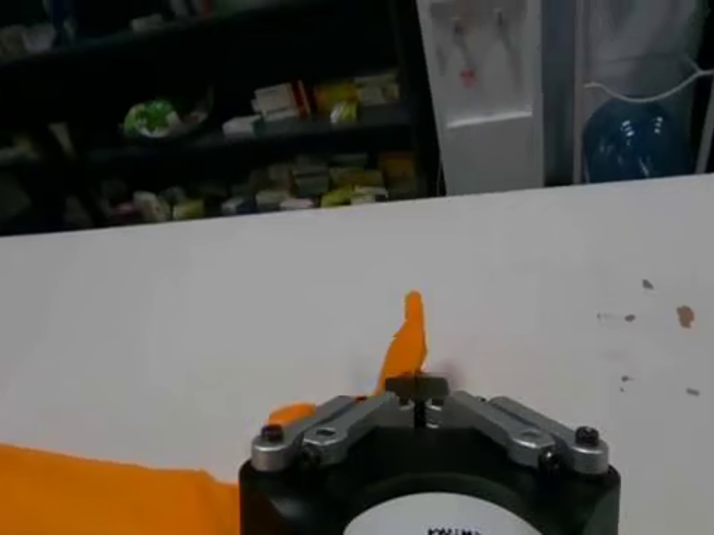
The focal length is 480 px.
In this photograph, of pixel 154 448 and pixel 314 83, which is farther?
pixel 314 83

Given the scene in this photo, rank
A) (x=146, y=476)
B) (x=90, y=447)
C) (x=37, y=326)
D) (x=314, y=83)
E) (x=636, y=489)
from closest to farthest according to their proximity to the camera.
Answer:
(x=636, y=489) → (x=146, y=476) → (x=90, y=447) → (x=37, y=326) → (x=314, y=83)

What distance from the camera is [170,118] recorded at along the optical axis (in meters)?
1.686

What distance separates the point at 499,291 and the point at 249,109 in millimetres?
1774

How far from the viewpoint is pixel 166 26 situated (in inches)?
60.63

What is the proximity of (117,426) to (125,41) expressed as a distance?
5.309 ft

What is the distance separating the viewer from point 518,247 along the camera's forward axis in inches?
13.47

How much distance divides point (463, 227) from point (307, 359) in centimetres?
16.2

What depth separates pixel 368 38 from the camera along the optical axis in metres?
1.614

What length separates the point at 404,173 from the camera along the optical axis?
5.751 ft

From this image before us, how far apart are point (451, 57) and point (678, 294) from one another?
1116 millimetres

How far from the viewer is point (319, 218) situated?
44.8 cm

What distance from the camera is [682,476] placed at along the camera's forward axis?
0.196 m

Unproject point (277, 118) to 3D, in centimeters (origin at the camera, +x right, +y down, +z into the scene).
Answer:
(-28.0, -52.5, 172.7)

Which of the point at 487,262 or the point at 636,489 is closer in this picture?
the point at 636,489

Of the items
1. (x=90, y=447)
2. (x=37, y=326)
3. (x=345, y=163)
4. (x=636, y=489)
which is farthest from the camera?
(x=345, y=163)

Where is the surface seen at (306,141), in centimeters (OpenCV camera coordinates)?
(-19.1, -47.8, 185.3)

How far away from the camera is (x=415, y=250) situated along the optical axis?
14.63 inches

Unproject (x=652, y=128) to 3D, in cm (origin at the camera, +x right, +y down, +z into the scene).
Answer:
(81.1, -38.2, 126.4)

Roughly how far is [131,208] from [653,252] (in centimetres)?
217.6

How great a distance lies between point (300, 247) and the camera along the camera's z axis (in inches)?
16.47

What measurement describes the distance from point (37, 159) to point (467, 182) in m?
1.803

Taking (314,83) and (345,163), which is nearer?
(314,83)
